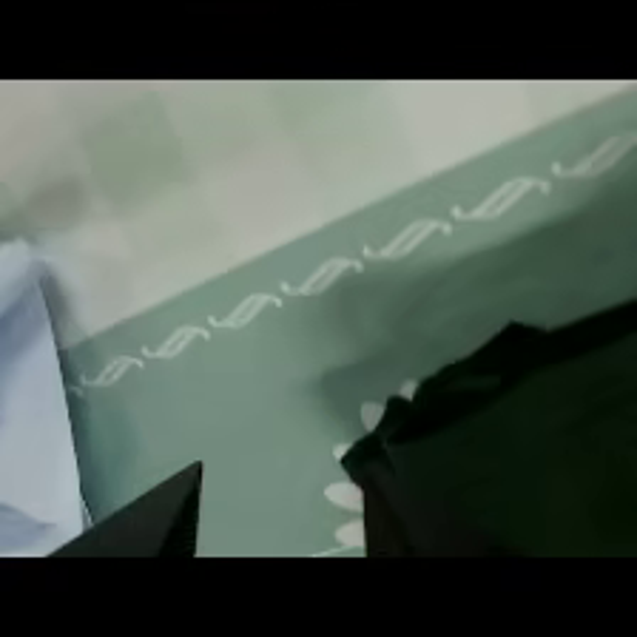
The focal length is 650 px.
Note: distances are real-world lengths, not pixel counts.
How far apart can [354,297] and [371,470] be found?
10.2cm

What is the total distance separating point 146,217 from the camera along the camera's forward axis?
0.947ft

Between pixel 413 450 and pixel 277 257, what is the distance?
0.325 feet

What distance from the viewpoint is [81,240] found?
298mm

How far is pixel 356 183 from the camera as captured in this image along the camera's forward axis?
10.40 inches

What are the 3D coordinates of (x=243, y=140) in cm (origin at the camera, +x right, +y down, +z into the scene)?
(-1.4, -8.9, 27.2)

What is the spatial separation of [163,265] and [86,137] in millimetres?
65

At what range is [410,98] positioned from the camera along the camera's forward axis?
0.25 m

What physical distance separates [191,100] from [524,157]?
13.5cm

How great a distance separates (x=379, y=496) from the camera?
171 mm

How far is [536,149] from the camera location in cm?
24.0

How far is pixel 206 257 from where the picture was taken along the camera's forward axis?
28.6cm

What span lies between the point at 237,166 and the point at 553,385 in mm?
154

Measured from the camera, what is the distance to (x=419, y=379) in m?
0.27

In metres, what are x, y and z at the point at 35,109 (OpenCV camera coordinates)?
(-0.107, -0.108, 0.289)

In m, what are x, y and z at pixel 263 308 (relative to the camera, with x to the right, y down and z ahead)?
(-0.006, -0.020, 0.283)

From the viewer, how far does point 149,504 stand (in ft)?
0.52

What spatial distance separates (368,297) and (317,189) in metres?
0.05
